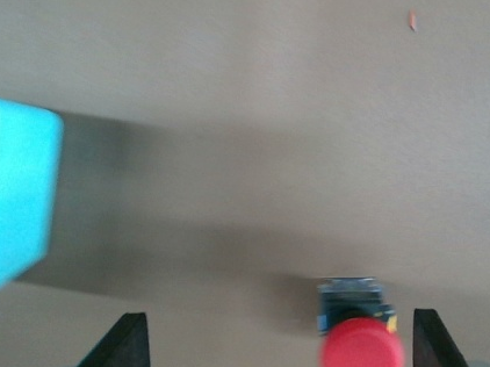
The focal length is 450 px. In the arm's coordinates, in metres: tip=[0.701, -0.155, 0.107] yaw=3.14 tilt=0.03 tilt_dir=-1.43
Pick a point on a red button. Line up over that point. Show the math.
Red button: at (360, 354)
Where the gripper would land: (296, 238)
Gap right in the image: about 0.032 m
Gap up in the image: about -0.033 m
Image right, in the arm's axes = (cos(yaw), sin(yaw)) = (cos(3.14), sin(3.14)) = (-1.000, 0.002)
Image up, in the arm's axes = (-sin(yaw), cos(yaw)) = (-0.002, -1.000)
Move = gap right * image right + gap up * image up = 0.032 * (-1.000, 0.002) + (-0.033) * (-0.002, -1.000) = (-0.032, 0.033) m
Goal = tip + move = (0.701, -0.155) + (-0.032, 0.033) = (0.669, -0.122) m
Length of the move = sqrt((-0.032)^2 + 0.033^2) = 0.046 m
Lined up before moving (within 0.02 m)? 0.046 >= 0.02, so no
